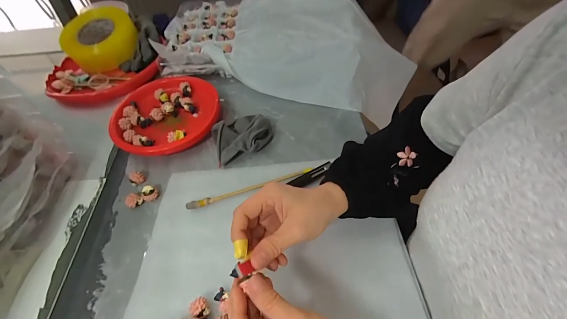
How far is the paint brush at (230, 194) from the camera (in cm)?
39.4
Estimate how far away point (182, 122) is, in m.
0.462
